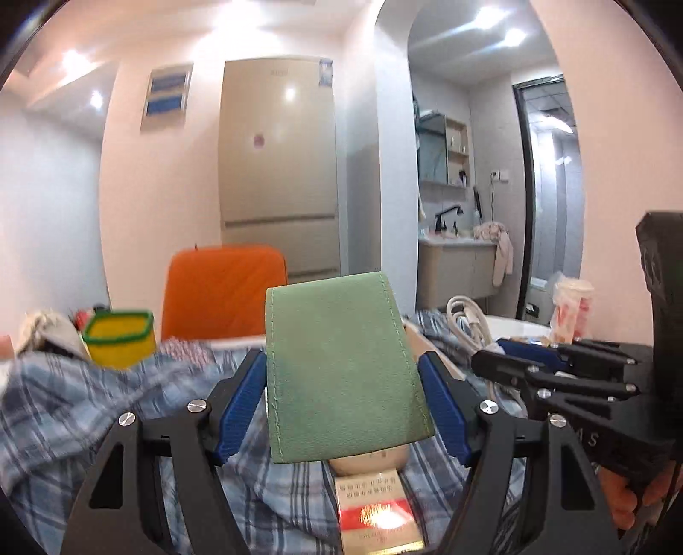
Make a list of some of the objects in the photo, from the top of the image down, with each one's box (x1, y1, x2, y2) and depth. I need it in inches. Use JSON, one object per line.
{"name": "beige refrigerator", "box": [219, 58, 340, 283], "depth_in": 39.7}
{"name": "pink towel", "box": [473, 222, 514, 287], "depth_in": 63.8}
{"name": "bathroom sink cabinet", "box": [417, 238, 498, 310], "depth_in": 59.9}
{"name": "orange chair", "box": [161, 245, 287, 340], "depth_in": 22.6}

